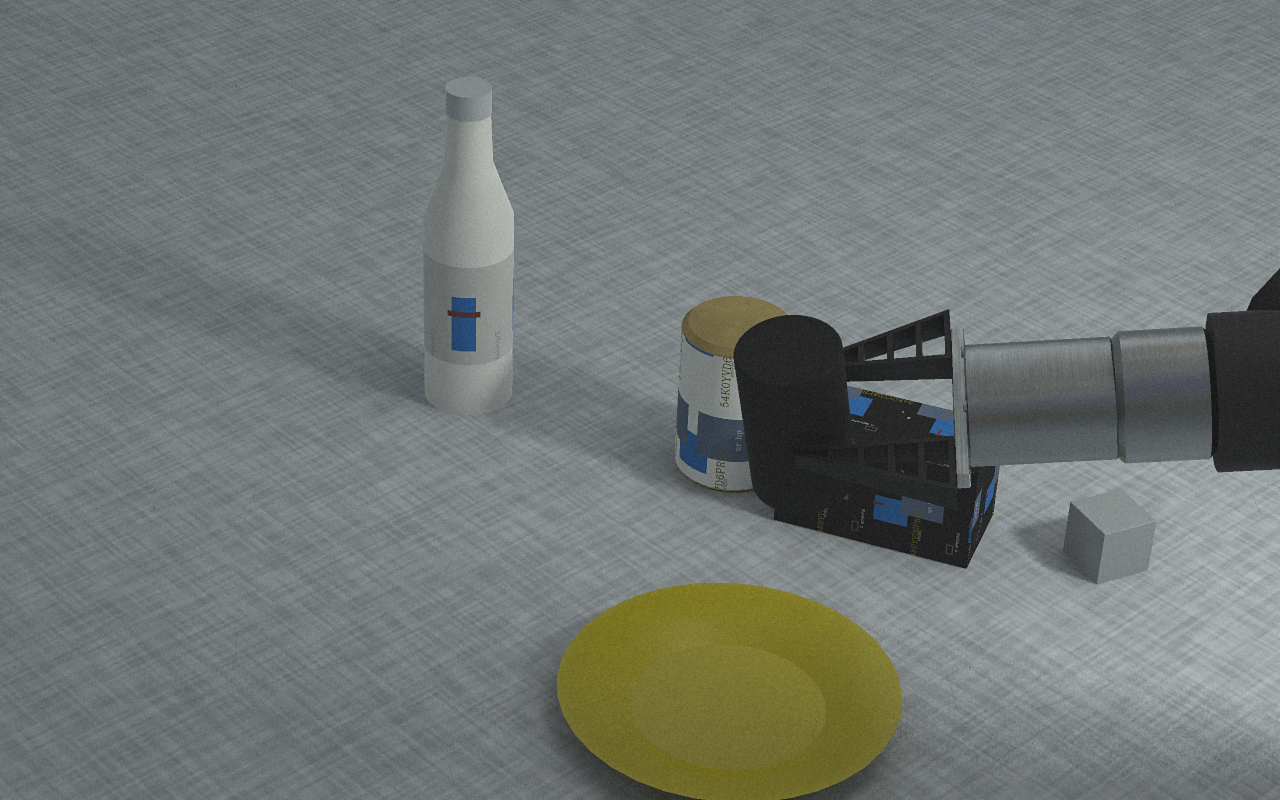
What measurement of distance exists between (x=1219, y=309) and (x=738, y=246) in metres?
0.36

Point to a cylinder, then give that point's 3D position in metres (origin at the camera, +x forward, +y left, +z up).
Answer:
(792, 408), at (1.099, -0.064, -0.004)

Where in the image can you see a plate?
(729, 692)

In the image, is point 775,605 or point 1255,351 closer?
point 1255,351

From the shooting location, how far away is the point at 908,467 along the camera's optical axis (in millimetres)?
1625

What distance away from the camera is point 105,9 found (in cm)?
229.9

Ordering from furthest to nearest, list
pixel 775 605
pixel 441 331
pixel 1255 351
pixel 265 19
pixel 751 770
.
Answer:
1. pixel 265 19
2. pixel 441 331
3. pixel 775 605
4. pixel 751 770
5. pixel 1255 351

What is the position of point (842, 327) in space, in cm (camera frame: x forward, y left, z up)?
(189.0, -14.6, 5.2)

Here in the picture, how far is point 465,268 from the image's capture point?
67.45 inches

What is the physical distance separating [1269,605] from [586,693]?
440mm

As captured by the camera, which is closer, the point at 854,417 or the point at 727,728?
the point at 727,728

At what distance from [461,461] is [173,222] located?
15.32 inches

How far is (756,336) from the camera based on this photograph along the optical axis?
3.661 ft

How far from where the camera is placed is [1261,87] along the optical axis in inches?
88.62

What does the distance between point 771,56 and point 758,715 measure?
35.22 inches

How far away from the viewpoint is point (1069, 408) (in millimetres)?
1091

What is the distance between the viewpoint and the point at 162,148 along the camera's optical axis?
2084mm

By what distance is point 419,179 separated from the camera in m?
2.06

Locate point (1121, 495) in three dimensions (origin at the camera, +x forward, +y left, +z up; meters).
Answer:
(1.655, -0.304, -0.060)
